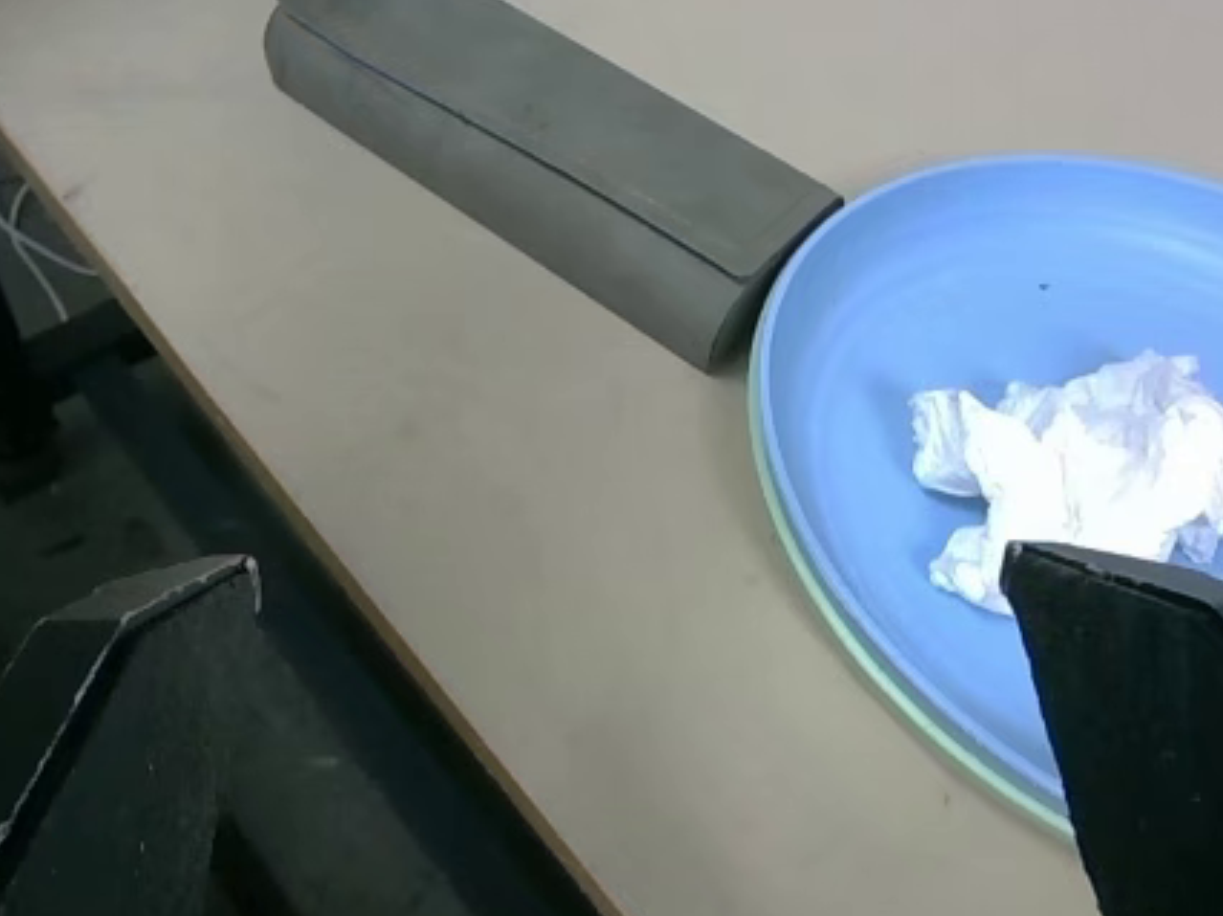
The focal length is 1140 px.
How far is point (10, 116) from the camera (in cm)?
29.9
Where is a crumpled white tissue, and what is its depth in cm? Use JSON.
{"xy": [1100, 458], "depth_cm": 22.3}
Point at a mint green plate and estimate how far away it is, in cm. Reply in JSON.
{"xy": [894, 690], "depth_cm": 20.8}
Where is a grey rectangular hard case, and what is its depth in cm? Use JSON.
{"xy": [541, 139], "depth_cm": 27.3}
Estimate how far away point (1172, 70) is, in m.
0.34
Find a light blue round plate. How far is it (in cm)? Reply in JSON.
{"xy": [1089, 325], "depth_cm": 27.4}
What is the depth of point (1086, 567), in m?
0.09
